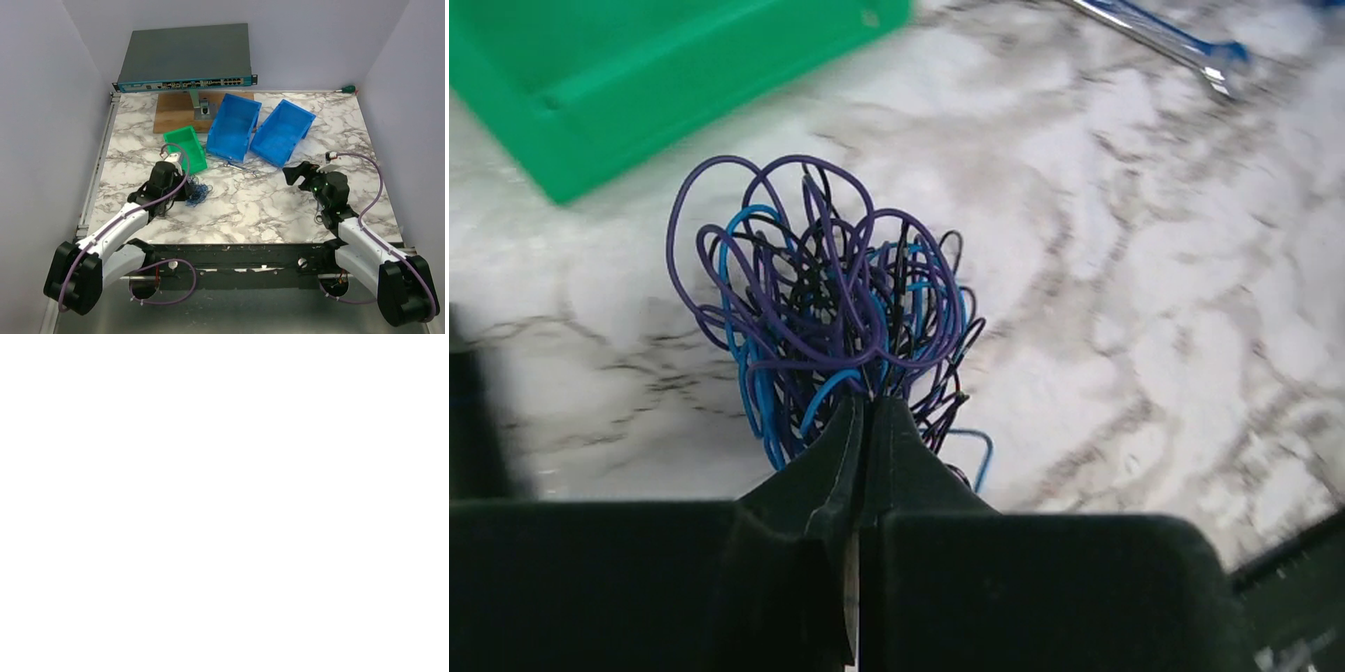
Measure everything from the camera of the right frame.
Of the spot at (713,81) and the marble table seen at (1121,310), the camera is farther from the marble table seen at (1121,310).
Of the spot at (862,304) and the spot at (1012,107), the camera is farther from the spot at (1012,107).
Of the spot at (1159,458) and the spot at (618,330), the camera is farther from the spot at (1159,458).
